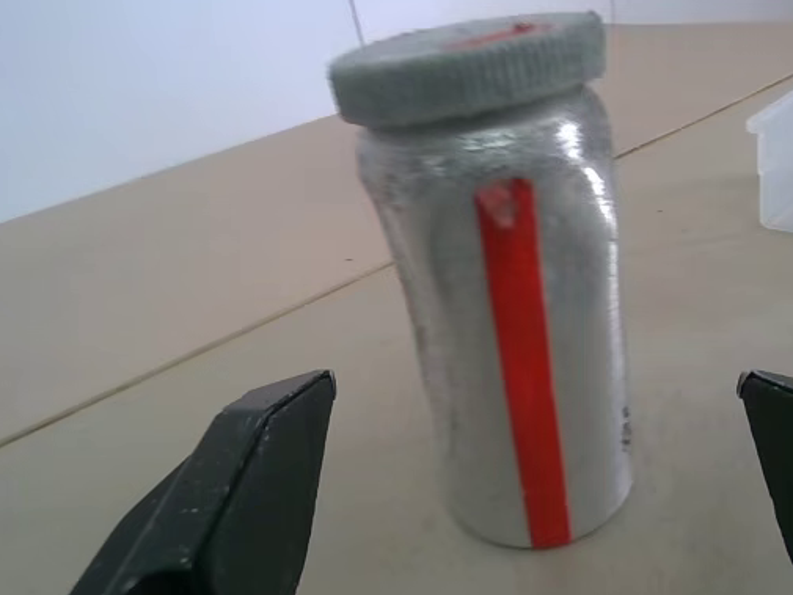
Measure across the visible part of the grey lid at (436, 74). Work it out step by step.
True size ≈ 4.8 cm
Edge pixels: (332, 91), (605, 47)
Apparent size = sqrt((605 - 332)^2 + (91 - 47)^2) = 277 px
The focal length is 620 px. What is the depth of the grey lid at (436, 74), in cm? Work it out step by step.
Distance = focal length * true size / apparent size = 620 * 4.8 / 277 = 10.7 cm
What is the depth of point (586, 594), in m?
0.140
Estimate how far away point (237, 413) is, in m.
0.077
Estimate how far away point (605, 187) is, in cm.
12.0
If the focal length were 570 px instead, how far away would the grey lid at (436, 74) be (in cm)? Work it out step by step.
Distance = focal length * true size / apparent size = 570 * 4.8 / 277 = 9.9 cm
